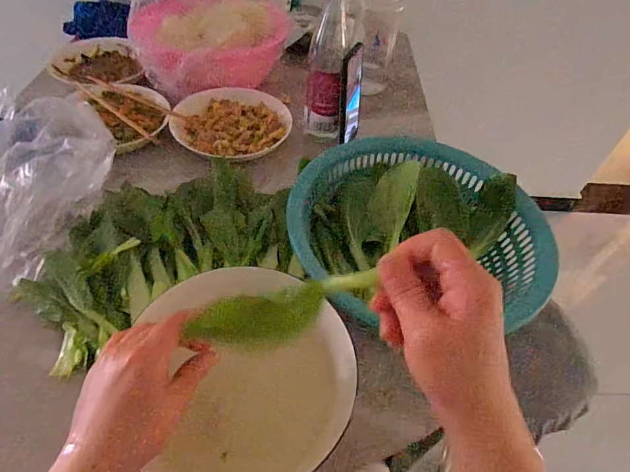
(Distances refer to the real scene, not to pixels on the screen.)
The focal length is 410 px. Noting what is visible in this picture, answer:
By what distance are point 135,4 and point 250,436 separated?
726 mm

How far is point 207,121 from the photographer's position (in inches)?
27.10

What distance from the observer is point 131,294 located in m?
0.454

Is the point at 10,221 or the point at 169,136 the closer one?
the point at 10,221

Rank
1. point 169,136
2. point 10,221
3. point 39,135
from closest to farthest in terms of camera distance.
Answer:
1. point 10,221
2. point 39,135
3. point 169,136

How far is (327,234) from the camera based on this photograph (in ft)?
1.685

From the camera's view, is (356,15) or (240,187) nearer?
(240,187)

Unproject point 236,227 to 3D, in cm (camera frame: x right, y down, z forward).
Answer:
(-9.9, -1.1, 51.6)

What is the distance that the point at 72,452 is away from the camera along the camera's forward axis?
264mm

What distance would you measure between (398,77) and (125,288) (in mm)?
660

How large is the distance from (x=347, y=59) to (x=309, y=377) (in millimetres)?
447

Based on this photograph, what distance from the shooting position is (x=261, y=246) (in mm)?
509

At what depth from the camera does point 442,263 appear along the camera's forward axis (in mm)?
246

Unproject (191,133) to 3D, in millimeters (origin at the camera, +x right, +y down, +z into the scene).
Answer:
(-203, -170, 673)

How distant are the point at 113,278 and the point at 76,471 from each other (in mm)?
237

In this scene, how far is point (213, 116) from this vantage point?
70.1 centimetres

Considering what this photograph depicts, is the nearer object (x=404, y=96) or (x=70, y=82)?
(x=70, y=82)

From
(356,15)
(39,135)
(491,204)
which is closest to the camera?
(39,135)

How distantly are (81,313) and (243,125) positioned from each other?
0.387m

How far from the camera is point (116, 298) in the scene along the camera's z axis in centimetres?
45.0

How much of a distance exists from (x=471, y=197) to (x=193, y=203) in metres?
0.372

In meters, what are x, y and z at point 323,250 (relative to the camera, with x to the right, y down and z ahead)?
(0.011, 0.018, 0.508)

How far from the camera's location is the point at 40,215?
0.497 m
